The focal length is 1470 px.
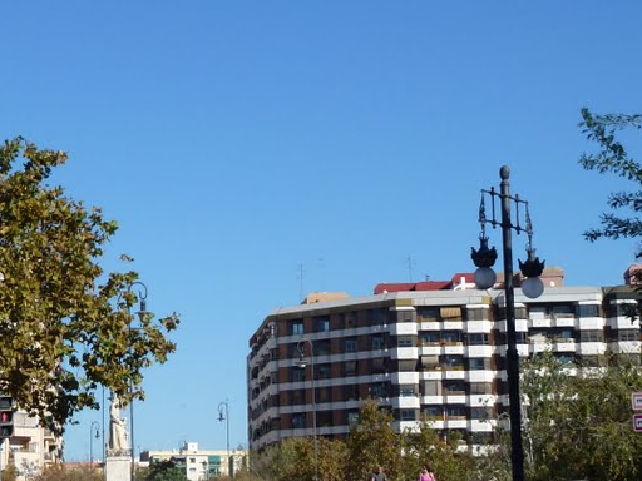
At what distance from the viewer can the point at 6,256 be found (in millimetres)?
28878

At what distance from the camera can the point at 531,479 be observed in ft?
189

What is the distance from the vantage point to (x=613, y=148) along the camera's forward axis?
23.4 m

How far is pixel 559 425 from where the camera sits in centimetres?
5556

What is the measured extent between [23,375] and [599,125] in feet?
41.3

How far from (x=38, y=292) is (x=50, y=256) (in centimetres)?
123

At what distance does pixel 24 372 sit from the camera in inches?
1137

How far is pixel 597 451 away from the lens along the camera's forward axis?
51724 mm

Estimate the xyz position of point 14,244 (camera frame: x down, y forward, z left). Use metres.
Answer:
(0.09, 29.46, 6.19)

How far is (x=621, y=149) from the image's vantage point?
23349mm

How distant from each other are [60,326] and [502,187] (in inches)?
366

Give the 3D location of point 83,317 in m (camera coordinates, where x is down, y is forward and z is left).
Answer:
(1.58, 29.86, 4.85)

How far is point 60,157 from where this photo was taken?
99.2ft

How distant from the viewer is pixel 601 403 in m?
54.7

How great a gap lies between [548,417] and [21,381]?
33.9 meters

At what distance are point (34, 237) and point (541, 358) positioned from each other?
46.7 meters

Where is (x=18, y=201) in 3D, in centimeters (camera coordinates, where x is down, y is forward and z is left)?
(-79, 2935, 609)
